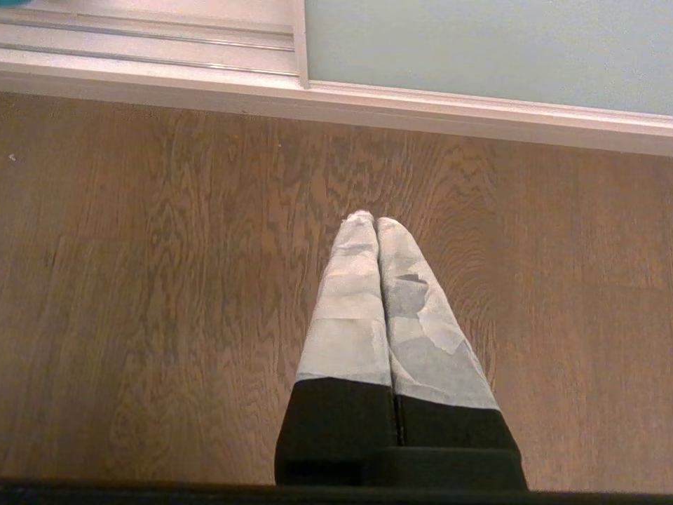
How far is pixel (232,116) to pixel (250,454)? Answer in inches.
It's about 19.7 inches.
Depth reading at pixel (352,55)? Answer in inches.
Maybe 22.5 inches.
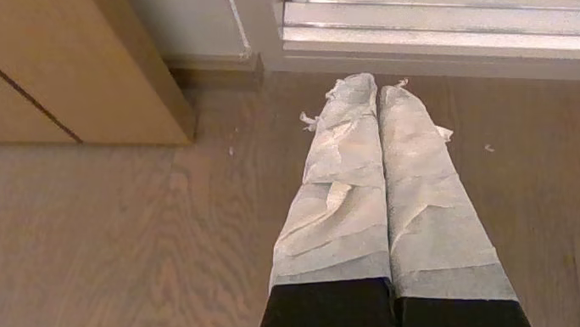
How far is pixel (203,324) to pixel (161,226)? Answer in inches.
It's about 5.5 inches.
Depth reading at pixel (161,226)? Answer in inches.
Maybe 29.2 inches.
